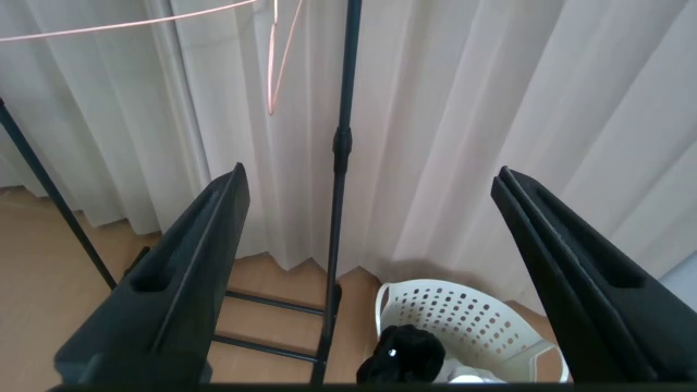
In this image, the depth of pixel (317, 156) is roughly 105.1cm.
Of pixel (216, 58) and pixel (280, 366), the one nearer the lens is pixel (216, 58).
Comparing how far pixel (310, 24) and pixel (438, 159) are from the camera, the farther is pixel (438, 159).
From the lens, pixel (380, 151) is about 101.6cm away.
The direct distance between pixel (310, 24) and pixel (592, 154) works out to 72.9cm.
